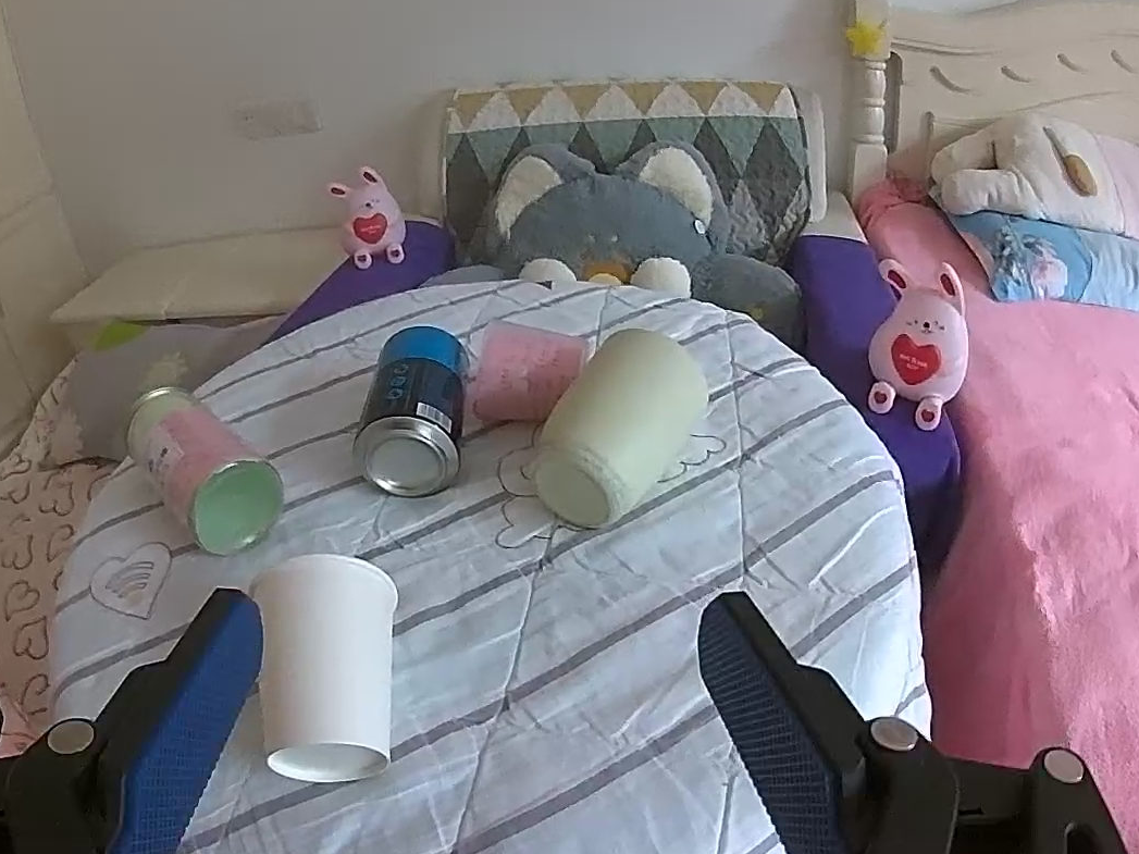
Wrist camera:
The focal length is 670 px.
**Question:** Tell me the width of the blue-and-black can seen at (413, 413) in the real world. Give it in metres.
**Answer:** Approx. 0.059 metres

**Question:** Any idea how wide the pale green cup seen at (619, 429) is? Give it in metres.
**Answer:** Approx. 0.071 metres

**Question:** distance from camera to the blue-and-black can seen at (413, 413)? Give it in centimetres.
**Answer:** Approx. 38.6 centimetres

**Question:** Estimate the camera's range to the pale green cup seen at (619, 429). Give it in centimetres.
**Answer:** Approx. 34.5 centimetres

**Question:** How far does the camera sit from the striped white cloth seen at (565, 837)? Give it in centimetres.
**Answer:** Approx. 22.8 centimetres

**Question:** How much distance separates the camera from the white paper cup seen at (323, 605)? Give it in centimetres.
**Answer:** Approx. 27.4 centimetres

